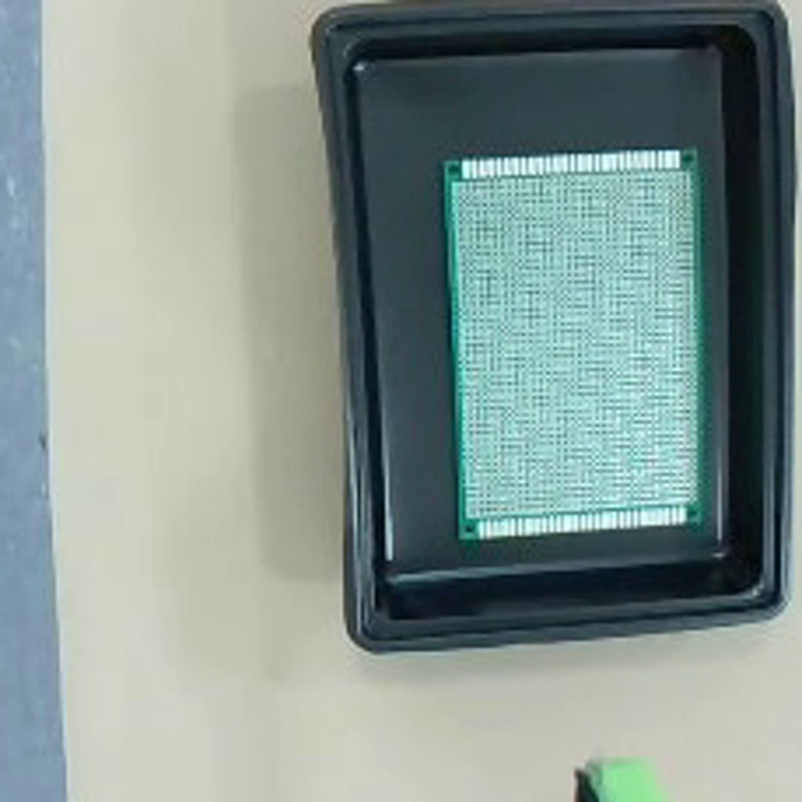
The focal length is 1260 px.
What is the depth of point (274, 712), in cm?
41.5
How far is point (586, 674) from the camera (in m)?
0.406
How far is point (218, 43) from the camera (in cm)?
37.1
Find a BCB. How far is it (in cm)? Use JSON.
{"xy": [569, 355], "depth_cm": 38.3}
